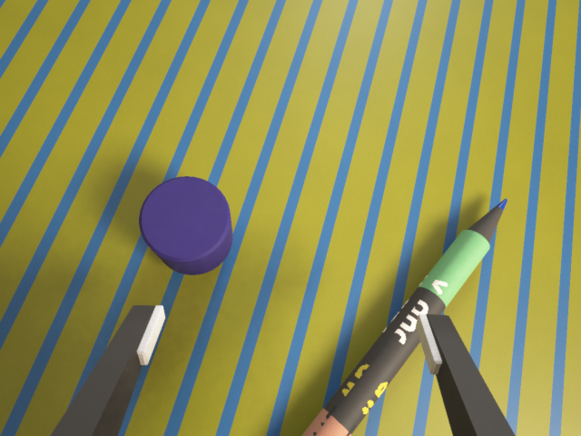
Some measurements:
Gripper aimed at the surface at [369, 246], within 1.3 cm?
no
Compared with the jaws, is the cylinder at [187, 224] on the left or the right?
left
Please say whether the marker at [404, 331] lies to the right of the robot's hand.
yes
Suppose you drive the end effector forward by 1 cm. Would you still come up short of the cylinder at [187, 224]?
yes
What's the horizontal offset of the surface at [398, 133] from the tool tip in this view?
right 0.046 m
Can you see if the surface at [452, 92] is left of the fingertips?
no
